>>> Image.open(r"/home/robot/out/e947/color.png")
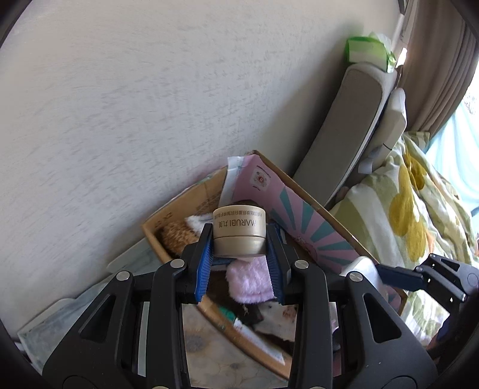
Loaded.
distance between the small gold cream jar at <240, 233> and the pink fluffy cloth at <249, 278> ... 0.108 metres
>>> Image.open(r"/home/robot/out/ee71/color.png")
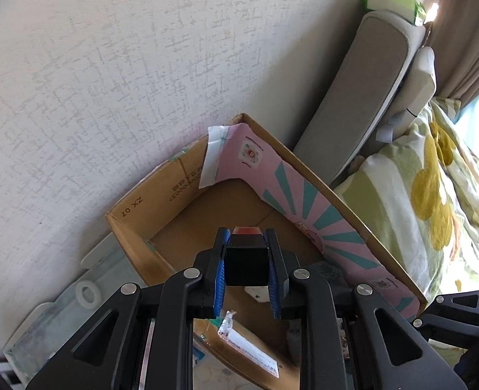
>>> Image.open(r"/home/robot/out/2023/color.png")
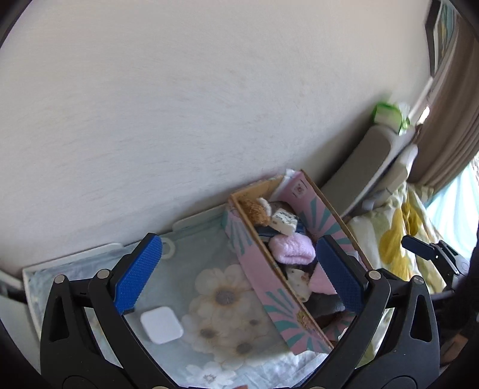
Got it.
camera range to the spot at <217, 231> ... 0.357 metres
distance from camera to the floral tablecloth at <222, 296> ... 0.294 metres
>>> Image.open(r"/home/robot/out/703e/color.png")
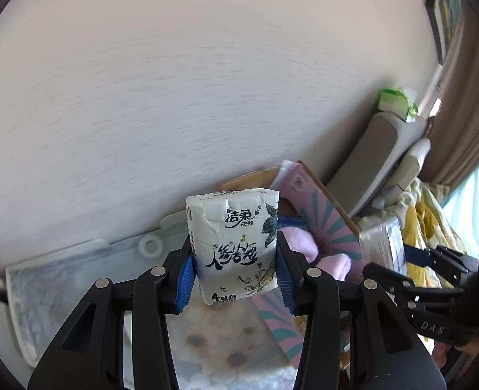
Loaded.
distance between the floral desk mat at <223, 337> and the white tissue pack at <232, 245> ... 0.246 metres
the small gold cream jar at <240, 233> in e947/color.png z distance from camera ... 0.102 metres
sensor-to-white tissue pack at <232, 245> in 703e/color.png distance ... 0.099 metres
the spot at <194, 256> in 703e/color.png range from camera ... 0.100 metres
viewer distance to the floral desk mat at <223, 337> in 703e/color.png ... 0.246 metres
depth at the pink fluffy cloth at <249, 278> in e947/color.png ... 0.186 metres
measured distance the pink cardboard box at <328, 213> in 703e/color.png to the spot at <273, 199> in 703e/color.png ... 0.265 metres
